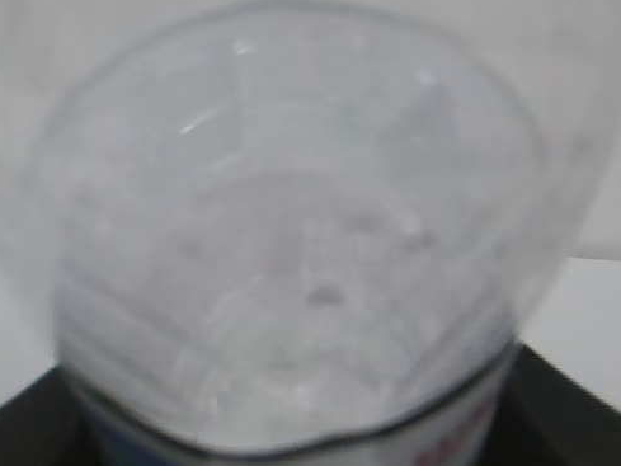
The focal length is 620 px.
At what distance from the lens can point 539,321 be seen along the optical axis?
0.409 m

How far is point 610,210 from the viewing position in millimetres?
450

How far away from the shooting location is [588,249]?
18.54 inches

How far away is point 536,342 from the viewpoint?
0.394m

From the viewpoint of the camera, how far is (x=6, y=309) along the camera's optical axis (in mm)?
410

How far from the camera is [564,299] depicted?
1.397 feet

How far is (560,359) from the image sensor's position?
0.384 metres

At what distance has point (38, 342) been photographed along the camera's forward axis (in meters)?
0.387

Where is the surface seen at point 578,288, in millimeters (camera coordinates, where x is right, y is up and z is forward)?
(183, -38, 435)

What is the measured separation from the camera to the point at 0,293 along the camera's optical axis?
0.422m
